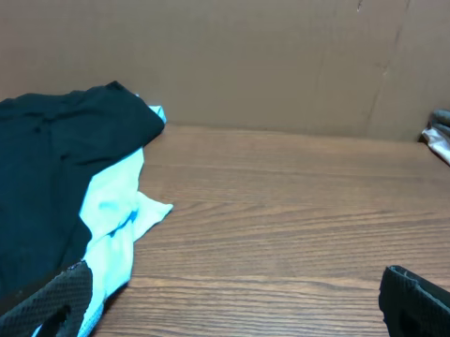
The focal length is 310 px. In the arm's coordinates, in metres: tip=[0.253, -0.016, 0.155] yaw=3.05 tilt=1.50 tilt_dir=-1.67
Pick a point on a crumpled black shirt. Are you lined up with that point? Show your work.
Crumpled black shirt: pixel (22, 178)
Spot straight below the gripper: below the picture
Error right in the picture ≈ -0.224 m
Error up in the picture ≈ 0.216 m
Picture right, in the arm's axes = (cos(yaw), sin(yaw)) = (cos(3.05), sin(3.05)) = (-0.996, 0.091)
Picture up, in the arm's axes = (-sin(yaw), cos(yaw)) = (-0.091, -0.996)
Move = error right × picture right + error up × picture up = -0.224 × (-0.996, 0.091) + 0.216 × (-0.091, -0.996) = (0.203, -0.236) m
New position = tip + move = (0.253, -0.016) + (0.203, -0.236) = (0.456, -0.252) m
Distance to move = √(0.203² + (-0.236)²) = 0.311 m
Lined up (within 0.02 m)? 0.311 ≥ 0.02, so no
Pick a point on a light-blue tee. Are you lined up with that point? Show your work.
Light-blue tee: pixel (115, 220)
Spot straight below the gripper: below the picture
Error right in the picture ≈ -0.113 m
Error up in the picture ≈ 0.188 m
Picture right, in the arm's axes = (cos(yaw), sin(yaw)) = (cos(3.05), sin(3.05)) = (-0.996, 0.091)
Picture up, in the arm's axes = (-sin(yaw), cos(yaw)) = (-0.091, -0.996)
Move = error right × picture right + error up × picture up = -0.113 × (-0.996, 0.091) + 0.188 × (-0.091, -0.996) = (0.095, -0.198) m
New position = tip + move = (0.253, -0.016) + (0.095, -0.198) = (0.348, -0.214) m
Distance to move = √(0.095² + (-0.198)²) = 0.220 m
Lined up (within 0.02 m)? 0.220 ≥ 0.02, so no
